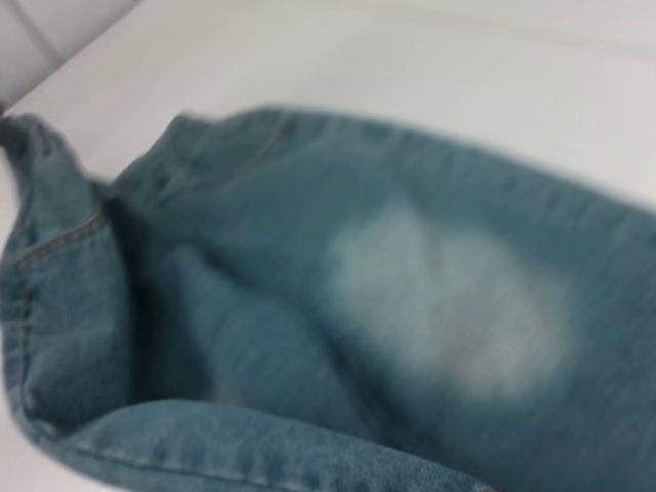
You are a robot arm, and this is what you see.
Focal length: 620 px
distance camera the shorts at (431, 306)
[centimeters]
approx. 35.1 centimetres
distance camera point (33, 53)
[centimeters]
approx. 77.1 centimetres
distance camera point (141, 71)
[centimeters]
approx. 69.0 centimetres
distance camera point (187, 83)
[centimeters]
approx. 63.4 centimetres
